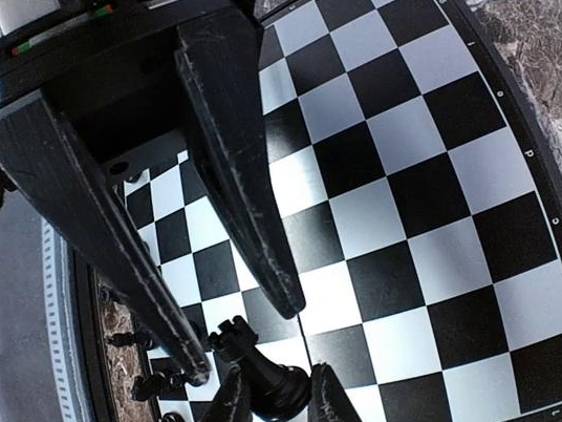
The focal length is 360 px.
How far is point (473, 416) to point (267, 374)?
1: 0.06 m
2: 0.03 m
3: 0.12 m
4: 0.01 m
3

Point (349, 345) is less than 0.3 m from camera, true?
1: No
2: Yes
2

Is it more than 0.043 m from the camera to point (267, 374)?
1: Yes
2: No
1

How far does point (282, 33) sit from point (349, 345)?
1: 0.31 m
2: 0.19 m
3: 0.11 m
4: 0.07 m
2

Guess how far point (282, 33) is from the lens.
1: 0.34 m
2: 0.56 m
3: 0.21 m
4: 0.91 m
3

Is the camera more than 0.2 m away from point (473, 416)?
1: No
2: Yes
1

